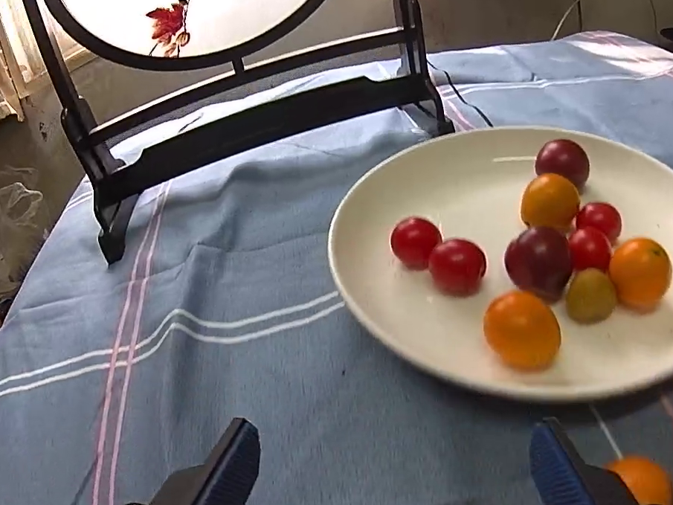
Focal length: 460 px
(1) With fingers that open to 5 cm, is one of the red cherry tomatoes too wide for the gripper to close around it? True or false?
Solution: false
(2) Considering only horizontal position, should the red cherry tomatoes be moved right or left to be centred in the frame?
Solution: left
